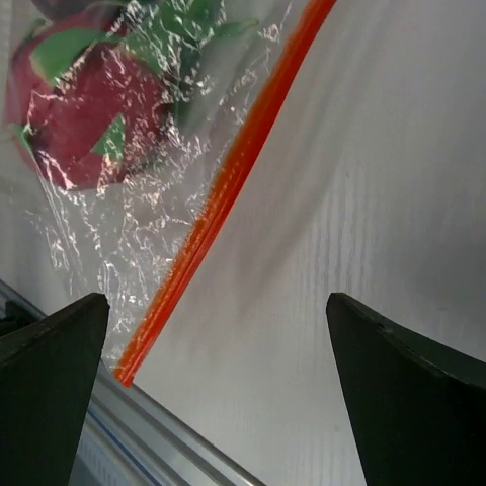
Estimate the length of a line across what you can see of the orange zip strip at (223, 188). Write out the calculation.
Actual span: about 1.2 cm
Edges: (213, 183), (237, 196)
Span in pixels = sqrt((237 - 213)^2 + (196 - 183)^2) = 27 px
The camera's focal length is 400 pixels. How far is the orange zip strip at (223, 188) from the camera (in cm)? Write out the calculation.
Depth = focal length * actual span / span in pixels = 400 * 1.2 / 27 = 17.8 cm
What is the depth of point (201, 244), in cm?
18.9
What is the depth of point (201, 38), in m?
0.21
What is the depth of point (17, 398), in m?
0.08
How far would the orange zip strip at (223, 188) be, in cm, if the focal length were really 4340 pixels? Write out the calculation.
Depth = focal length * actual span / span in pixels = 4340 * 1.2 / 27 = 192.9 cm
